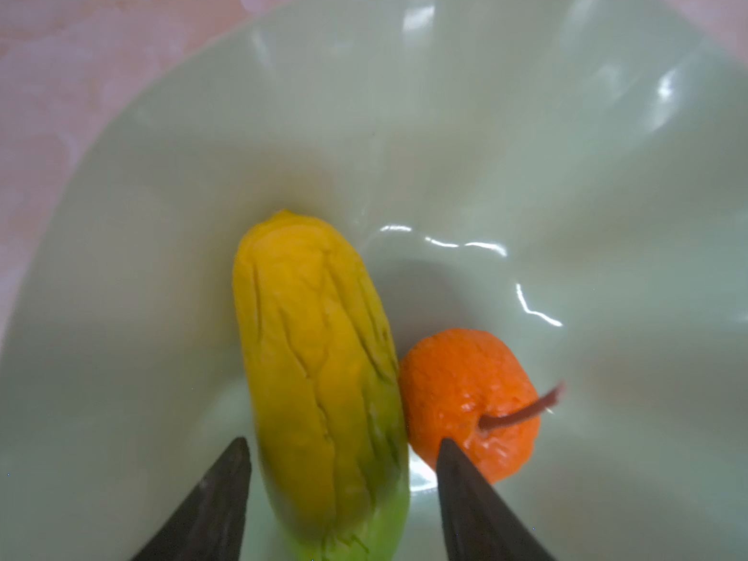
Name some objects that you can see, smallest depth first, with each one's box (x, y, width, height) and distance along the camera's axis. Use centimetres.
- yellow green corn toy: [233, 211, 176, 350], 8.5 cm
- orange pumpkin: [399, 329, 164, 154], 10.0 cm

